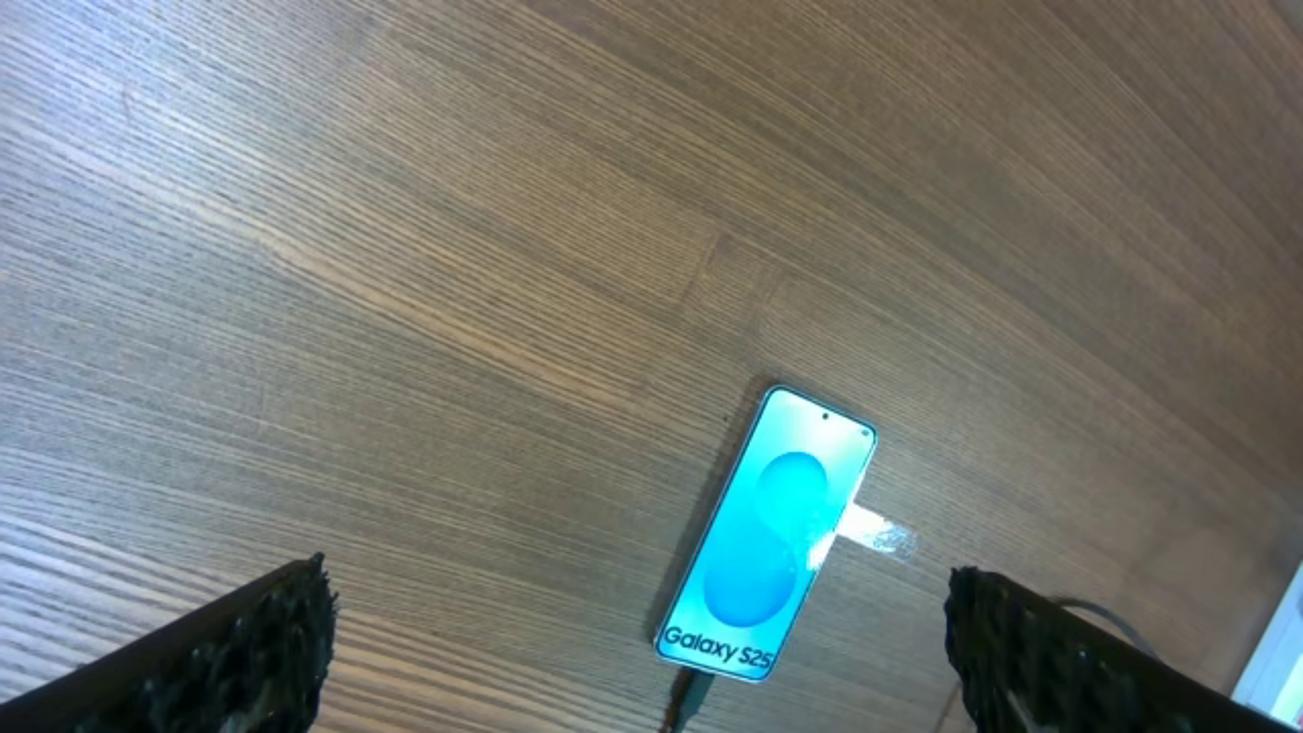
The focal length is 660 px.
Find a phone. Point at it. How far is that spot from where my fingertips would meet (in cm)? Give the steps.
Where the fingertips would meet: pixel (646, 601), depth ≈ 9.5 cm
Phone: pixel (807, 450), depth ≈ 32.9 cm
Forward = object depth − fingertip depth = 32.9 − 9.5 = 23.4 cm
Right of the fingertips ≈ 7.8 cm
Down from the fingertips ≈ 0.7 cm
Total distance = √(forward² + right² + down²) = √(23.4² + 7.8² + 0.7²) = 24.7 cm
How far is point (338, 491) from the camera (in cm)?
27.2
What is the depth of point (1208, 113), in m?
0.39
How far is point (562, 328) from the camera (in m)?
0.29
